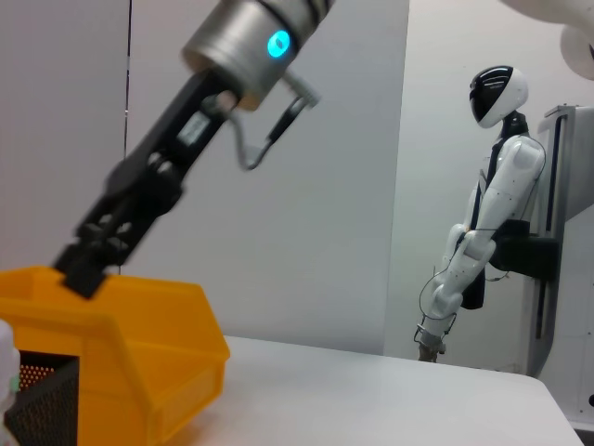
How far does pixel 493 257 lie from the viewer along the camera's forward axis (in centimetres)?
201.1

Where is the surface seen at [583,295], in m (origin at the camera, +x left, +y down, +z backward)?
(-0.967, 0.232, -1.890)

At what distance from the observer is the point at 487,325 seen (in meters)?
2.634

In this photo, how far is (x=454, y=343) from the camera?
2.670 m

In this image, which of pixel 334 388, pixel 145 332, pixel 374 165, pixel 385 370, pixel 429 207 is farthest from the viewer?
pixel 429 207

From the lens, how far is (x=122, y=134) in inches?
33.20

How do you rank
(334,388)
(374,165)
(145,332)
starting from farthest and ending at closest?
(374,165), (334,388), (145,332)

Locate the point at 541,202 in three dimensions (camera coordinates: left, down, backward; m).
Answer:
(-0.887, -0.084, -2.018)

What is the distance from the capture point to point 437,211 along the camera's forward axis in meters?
2.596

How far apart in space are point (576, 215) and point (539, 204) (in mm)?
162

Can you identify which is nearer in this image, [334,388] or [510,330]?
[334,388]

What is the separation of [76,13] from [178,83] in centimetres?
18.0

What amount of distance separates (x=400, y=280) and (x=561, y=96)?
1.063m

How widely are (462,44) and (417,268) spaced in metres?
1.031

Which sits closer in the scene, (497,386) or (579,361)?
(497,386)

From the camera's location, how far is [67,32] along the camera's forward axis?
84.3 cm

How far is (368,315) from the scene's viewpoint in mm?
803

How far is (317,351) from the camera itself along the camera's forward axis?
765mm

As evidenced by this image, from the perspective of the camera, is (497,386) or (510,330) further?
(510,330)

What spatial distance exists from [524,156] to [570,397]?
2.693 feet

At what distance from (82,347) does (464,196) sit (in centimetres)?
235.9

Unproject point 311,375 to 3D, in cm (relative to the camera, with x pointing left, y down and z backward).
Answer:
(-2.4, 17.6, -66.5)

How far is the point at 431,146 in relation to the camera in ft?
8.486
